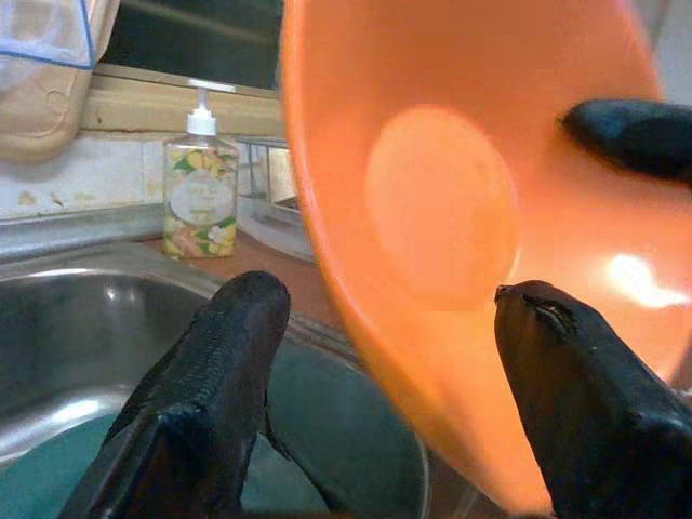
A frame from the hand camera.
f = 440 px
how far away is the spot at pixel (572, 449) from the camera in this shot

6.8 cm

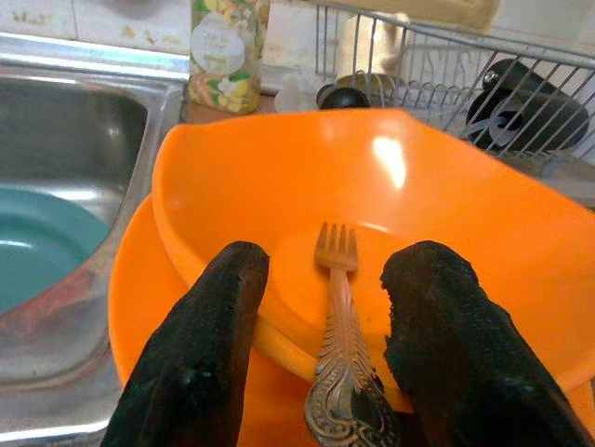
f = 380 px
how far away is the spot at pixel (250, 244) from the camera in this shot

9.7 cm

